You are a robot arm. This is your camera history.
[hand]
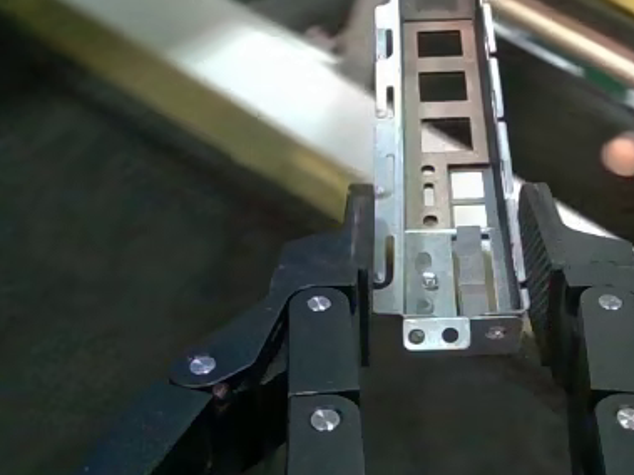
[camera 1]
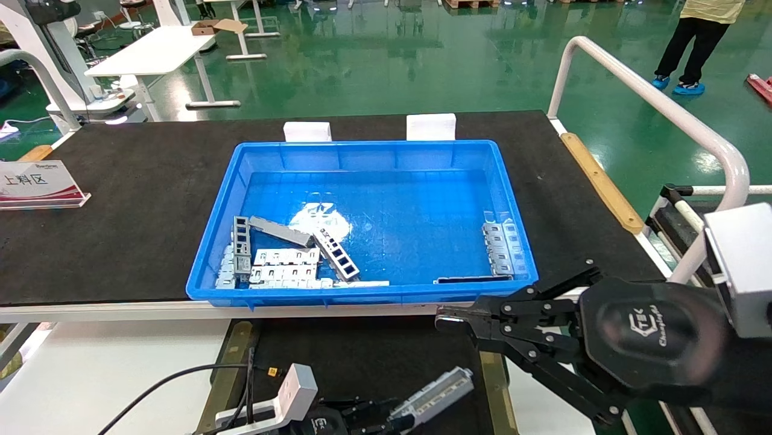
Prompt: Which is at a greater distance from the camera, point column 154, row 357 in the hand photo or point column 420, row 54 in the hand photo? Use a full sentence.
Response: Between point column 154, row 357 in the hand photo and point column 420, row 54 in the hand photo, the object deeper in the scene is point column 154, row 357 in the hand photo.

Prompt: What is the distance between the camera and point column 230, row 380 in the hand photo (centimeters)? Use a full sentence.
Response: The z-distance from the camera to point column 230, row 380 in the hand photo is 11.0cm.

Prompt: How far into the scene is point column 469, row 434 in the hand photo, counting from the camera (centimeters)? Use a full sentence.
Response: The distance from the camera to point column 469, row 434 in the hand photo comes out to 32.3cm.

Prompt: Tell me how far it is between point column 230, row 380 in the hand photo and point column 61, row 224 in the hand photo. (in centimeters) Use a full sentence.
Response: Point column 230, row 380 in the hand photo and point column 61, row 224 in the hand photo sit about 25.9cm from each other.

